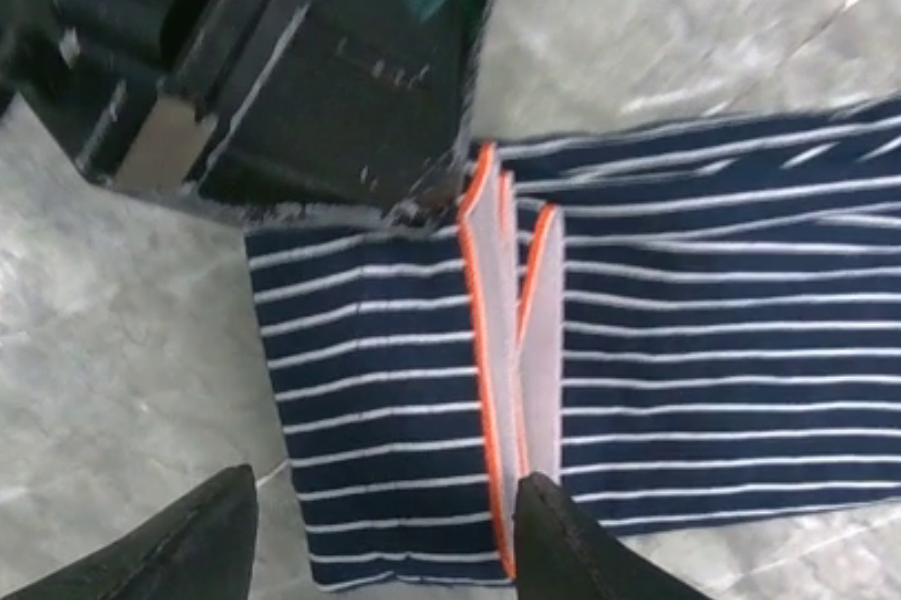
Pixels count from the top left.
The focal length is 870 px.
the striped fabric seen at (829, 311) separation from fingertips (m) = 0.12
